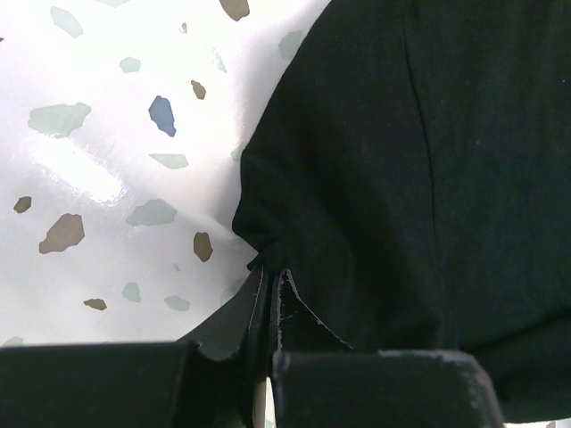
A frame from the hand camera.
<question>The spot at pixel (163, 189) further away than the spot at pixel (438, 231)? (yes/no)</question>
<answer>no</answer>
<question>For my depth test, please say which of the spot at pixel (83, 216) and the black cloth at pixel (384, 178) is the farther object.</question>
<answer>the black cloth at pixel (384, 178)</answer>
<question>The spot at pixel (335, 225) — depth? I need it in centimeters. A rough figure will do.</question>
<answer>17 centimetres</answer>
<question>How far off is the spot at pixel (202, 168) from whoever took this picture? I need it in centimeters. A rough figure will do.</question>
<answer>15 centimetres</answer>
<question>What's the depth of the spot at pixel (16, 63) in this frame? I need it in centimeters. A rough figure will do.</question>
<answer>12 centimetres</answer>
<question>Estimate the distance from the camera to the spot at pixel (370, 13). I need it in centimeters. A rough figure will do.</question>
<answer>15 centimetres</answer>
